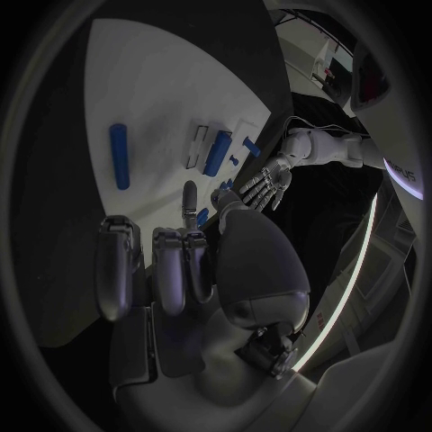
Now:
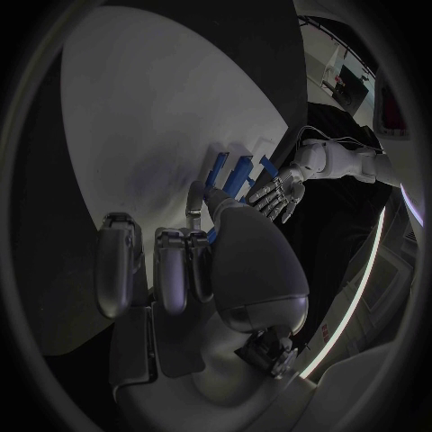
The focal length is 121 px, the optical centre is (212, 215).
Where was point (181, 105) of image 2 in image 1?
[164, 97]
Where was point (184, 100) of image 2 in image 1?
[167, 92]
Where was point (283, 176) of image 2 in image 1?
[270, 166]
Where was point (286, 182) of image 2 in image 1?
[274, 171]
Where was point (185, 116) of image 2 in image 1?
[169, 106]
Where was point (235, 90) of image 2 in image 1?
[213, 82]
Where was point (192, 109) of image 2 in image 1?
[174, 100]
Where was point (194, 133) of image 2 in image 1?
[177, 120]
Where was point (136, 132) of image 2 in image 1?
[128, 120]
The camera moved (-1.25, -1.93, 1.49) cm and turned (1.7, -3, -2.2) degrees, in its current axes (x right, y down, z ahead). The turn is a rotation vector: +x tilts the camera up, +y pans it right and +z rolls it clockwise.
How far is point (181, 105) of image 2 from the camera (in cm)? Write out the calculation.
In image 1: (164, 97)
Lens distortion: too large to triangulate
Depth ≈ 7.8 cm
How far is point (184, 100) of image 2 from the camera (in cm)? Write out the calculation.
In image 1: (167, 92)
Lens distortion: too large to triangulate
Depth ≈ 7.6 cm
